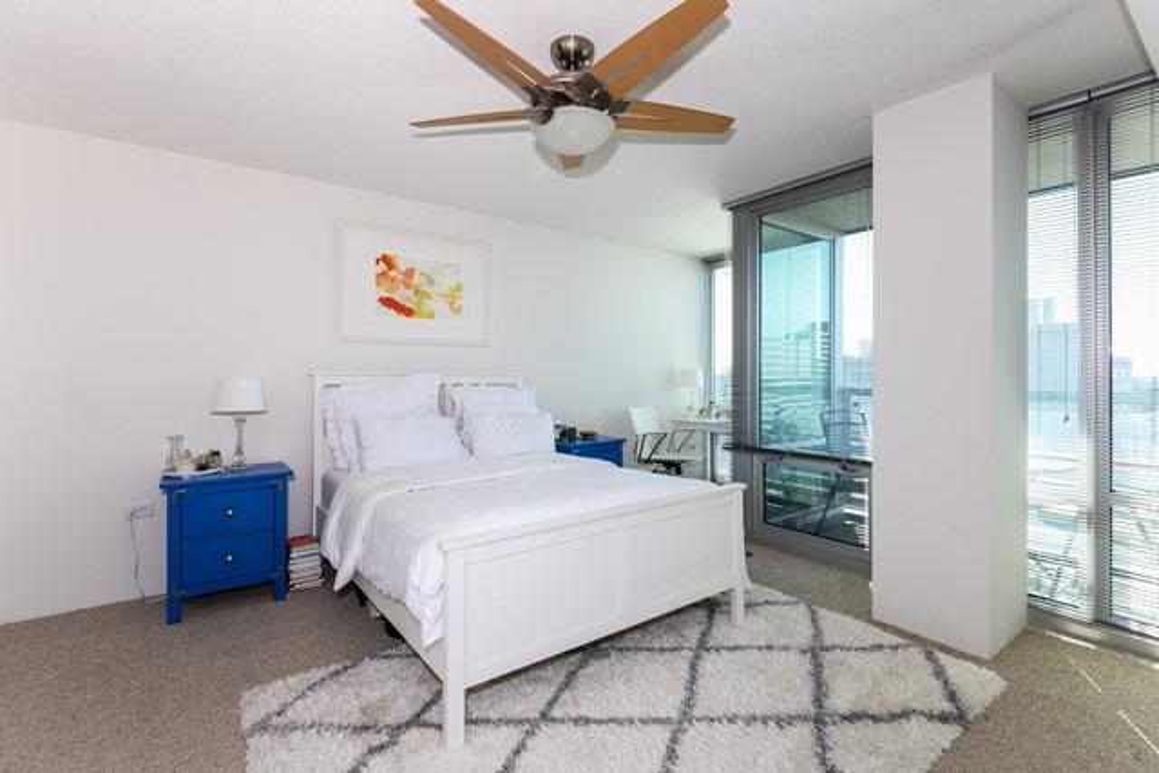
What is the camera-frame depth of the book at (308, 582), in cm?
294.0
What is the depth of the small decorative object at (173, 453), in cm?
267.8
